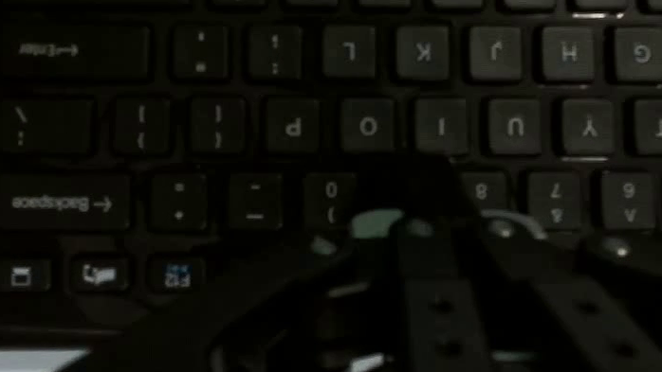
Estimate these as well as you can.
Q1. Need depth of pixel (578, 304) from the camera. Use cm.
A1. Roughly 10.2 centimeters from the viewpoint.

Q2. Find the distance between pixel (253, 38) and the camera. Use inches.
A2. 6.8 inches or so.

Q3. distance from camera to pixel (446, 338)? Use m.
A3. Maybe 0.094 meters.

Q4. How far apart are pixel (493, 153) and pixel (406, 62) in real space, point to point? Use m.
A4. Estimated: 0.032 meters.

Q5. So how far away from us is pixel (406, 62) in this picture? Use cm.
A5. Roughly 17.6 centimeters.

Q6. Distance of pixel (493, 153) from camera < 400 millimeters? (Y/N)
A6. Y.

